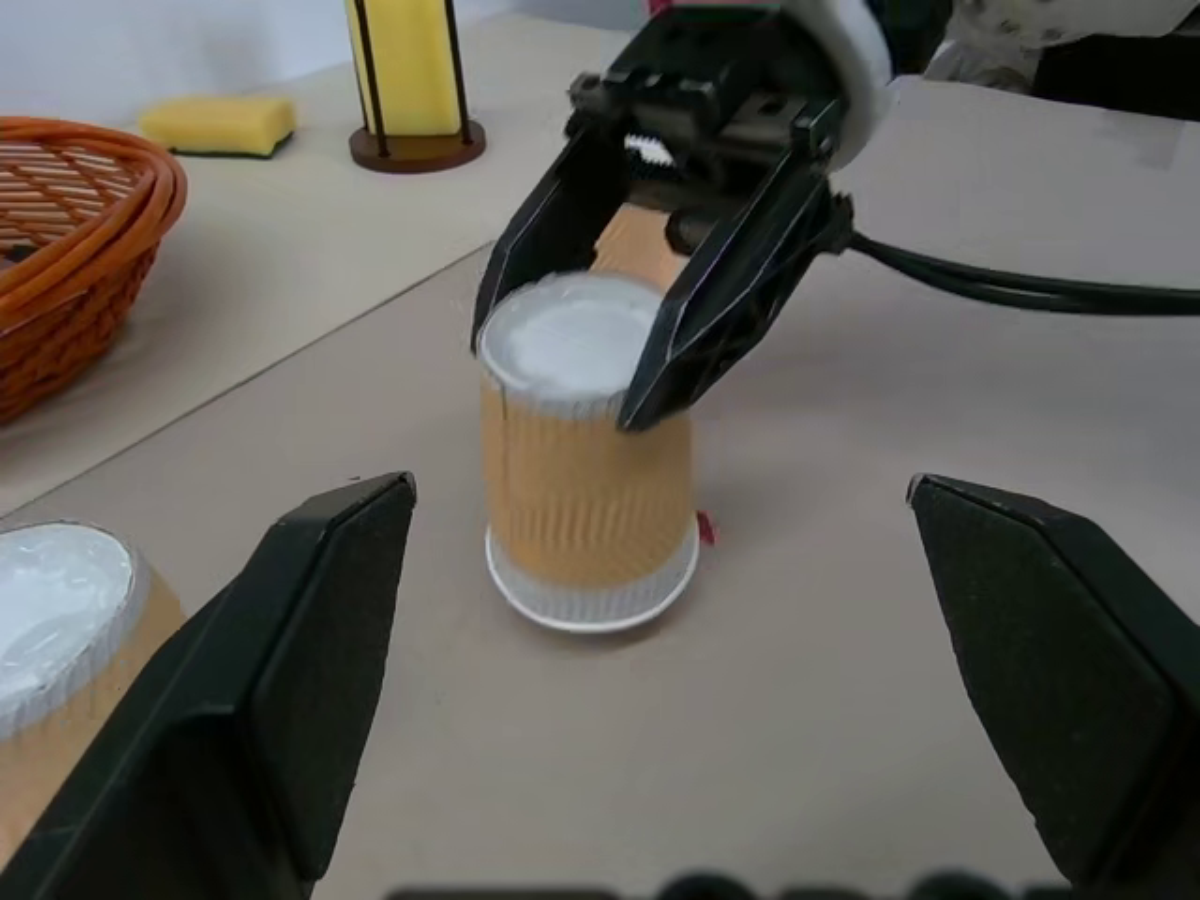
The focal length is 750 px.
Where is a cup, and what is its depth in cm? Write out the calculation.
Pixel: (593, 542)
Opposite edges: (582, 274), (595, 630)
Apparent size = √((595 − 582)² + (630 − 274)²) = 356 px
Real size ≈ 10.4 cm
Depth = focal length × real size ÷ apparent size = 750 × 10.4 ÷ 356 = 21.9 cm
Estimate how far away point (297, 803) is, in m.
0.066
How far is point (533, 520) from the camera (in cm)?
20.6
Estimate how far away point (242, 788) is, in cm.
6.1
